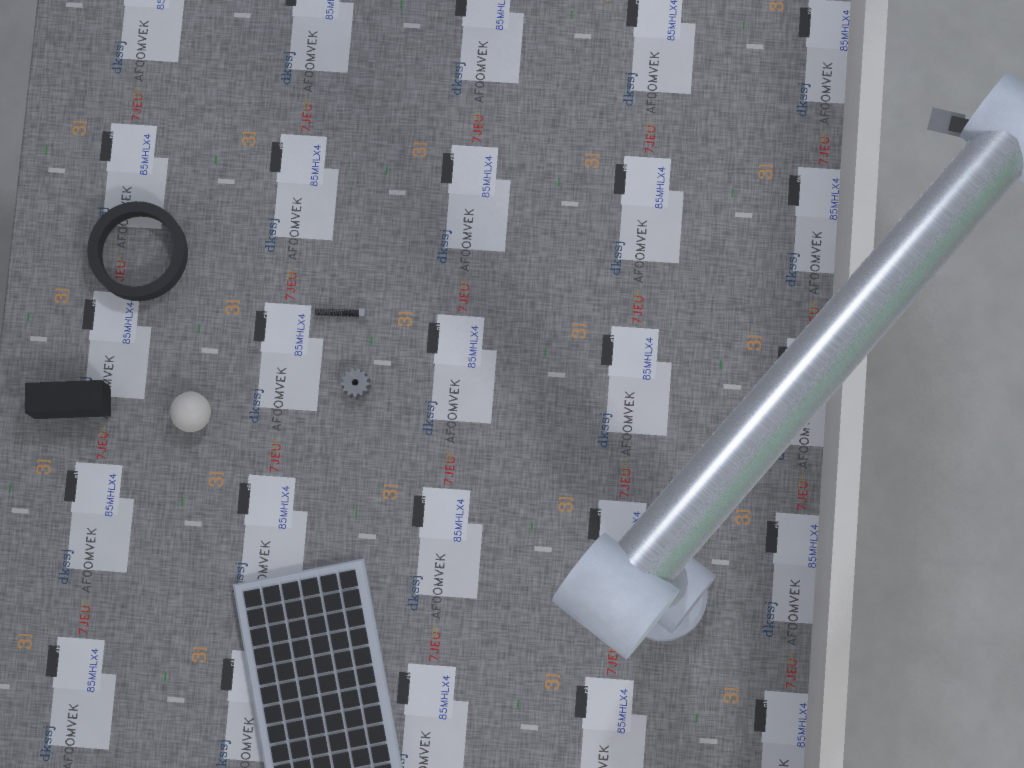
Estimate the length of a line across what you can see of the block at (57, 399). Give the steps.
Real size ≈ 8.3 cm
Edge pixels: (25, 401), (110, 397)
Apparent size = √((110 - 25)² + (401 - 397)²) = 85 px
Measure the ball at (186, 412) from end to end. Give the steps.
Real size ≈ 3.9 cm
Edge pixels: (170, 412), (210, 412)
Apparent size = 210 - 170 = 40 px
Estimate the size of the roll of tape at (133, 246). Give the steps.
Real size ≈ 10.2 cm
Edge pixels: (102, 215), (172, 286)
Apparent size = √((172 - 102)² + (286 - 215)²) = 100 px
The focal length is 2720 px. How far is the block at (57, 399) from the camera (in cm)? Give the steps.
Depth = focal length · real size / apparent size = 2720 · 8.3 / 85 = 265.6 cm
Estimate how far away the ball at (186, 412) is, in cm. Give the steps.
Depth = focal length · real size / apparent size = 2720 · 3.9 / 40 = 265.2 cm
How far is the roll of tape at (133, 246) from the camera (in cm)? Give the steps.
Depth = focal length · real size / apparent size = 2720 · 10.2 / 100 = 277.4 cm
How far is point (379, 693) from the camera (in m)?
2.620
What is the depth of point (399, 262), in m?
2.701
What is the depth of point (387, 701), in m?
2.619
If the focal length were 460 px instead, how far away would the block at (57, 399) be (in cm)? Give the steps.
Depth = focal length · real size / apparent size = 460 · 8.3 / 85 = 44.9 cm
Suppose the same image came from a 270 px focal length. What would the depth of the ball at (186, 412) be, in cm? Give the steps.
Depth = focal length · real size / apparent size = 270 · 3.9 / 40 = 26.3 cm
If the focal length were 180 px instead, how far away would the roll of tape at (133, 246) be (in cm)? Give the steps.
Depth = focal length · real size / apparent size = 180 · 10.2 / 100 = 18.4 cm
